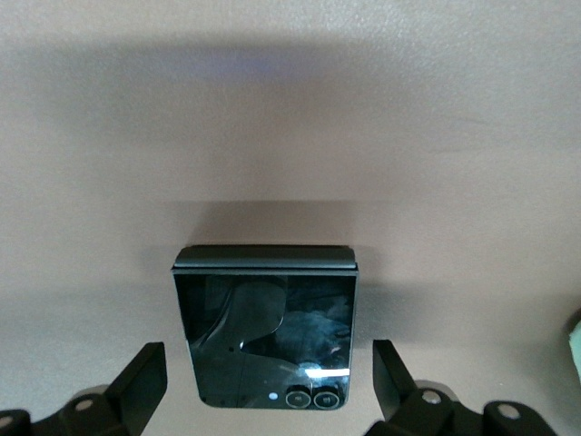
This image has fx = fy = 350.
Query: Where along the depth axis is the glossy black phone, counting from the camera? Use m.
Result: 0.147m
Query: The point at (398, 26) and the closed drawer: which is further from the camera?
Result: Closed drawer not found
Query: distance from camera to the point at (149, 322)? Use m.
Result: 0.167m
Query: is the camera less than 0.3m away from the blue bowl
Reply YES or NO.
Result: No blue bowl visible
